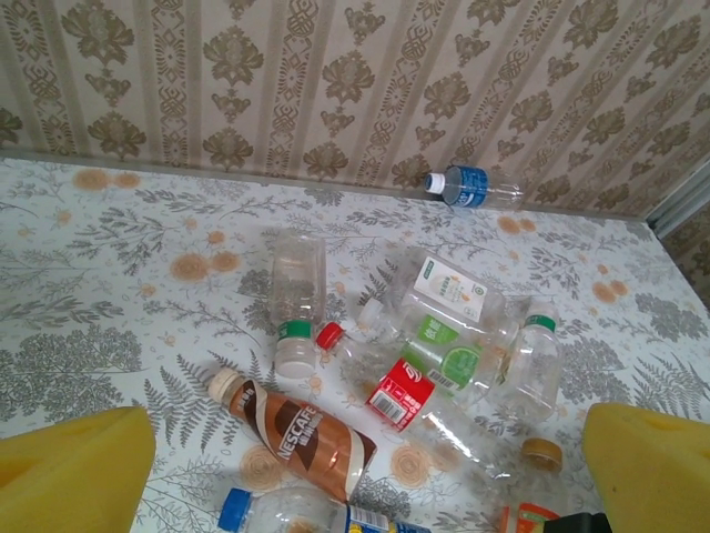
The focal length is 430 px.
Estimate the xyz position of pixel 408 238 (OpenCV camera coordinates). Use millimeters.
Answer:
(73, -42, 635)

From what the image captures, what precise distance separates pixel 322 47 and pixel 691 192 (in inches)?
29.45

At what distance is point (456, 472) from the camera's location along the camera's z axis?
0.445 m

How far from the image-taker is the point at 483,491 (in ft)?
1.446

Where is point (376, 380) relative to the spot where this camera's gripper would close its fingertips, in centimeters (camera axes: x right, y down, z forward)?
(1.8, 9.2, 38.9)

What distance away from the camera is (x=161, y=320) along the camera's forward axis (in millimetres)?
457

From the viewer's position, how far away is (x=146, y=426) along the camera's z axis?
0.093m

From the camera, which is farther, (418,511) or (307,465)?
(418,511)

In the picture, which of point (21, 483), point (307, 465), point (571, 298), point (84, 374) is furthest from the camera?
point (571, 298)

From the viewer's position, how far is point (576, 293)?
66.3cm

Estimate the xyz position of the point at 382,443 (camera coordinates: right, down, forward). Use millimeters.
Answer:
(24, 181, 443)

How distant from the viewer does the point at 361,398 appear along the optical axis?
0.465 meters

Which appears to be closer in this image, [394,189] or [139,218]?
[139,218]

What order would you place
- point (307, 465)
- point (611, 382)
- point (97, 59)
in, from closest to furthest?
point (307, 465), point (97, 59), point (611, 382)

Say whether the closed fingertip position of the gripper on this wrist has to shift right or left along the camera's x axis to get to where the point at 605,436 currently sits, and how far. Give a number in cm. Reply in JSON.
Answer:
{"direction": "right", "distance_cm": 4.8}

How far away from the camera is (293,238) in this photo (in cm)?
53.4

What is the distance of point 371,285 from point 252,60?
0.311m

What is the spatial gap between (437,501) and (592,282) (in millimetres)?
451

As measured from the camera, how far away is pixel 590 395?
0.552 meters

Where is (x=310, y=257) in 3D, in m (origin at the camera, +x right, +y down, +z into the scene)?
(-0.057, -0.012, 0.508)

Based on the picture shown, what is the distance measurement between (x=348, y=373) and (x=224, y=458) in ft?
0.498

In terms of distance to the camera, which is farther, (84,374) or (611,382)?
(611,382)

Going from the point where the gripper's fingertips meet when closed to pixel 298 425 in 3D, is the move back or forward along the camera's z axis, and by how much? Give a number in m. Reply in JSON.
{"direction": "forward", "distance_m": 0.281}

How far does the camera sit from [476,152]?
0.683m

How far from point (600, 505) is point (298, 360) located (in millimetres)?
366

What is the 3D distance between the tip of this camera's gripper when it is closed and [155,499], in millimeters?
358

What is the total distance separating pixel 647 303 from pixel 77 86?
34.24 inches
